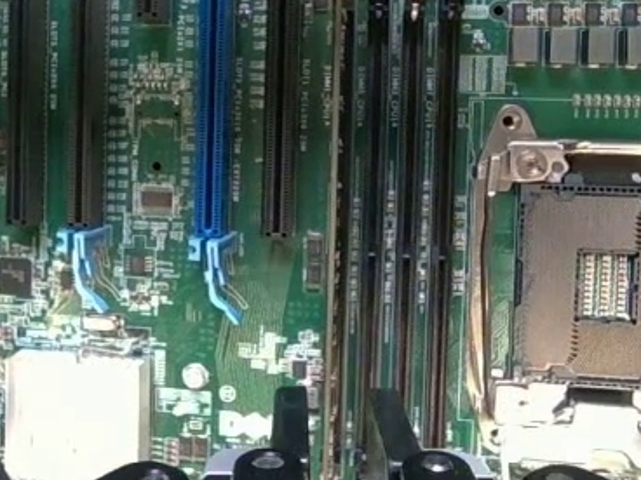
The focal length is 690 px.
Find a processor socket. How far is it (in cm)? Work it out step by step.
Pixel: (607, 280)
Opposite edges: (602, 454), (614, 139)
Span in the image = √((614 − 602)² + (454 − 139)²) = 315 px
Real span ≈ 8.9 cm
Depth = focal length × real span / span in the image = 690 × 8.9 / 315 = 19.5 cm
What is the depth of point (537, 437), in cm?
19.6
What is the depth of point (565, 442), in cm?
19.4
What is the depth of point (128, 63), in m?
0.22
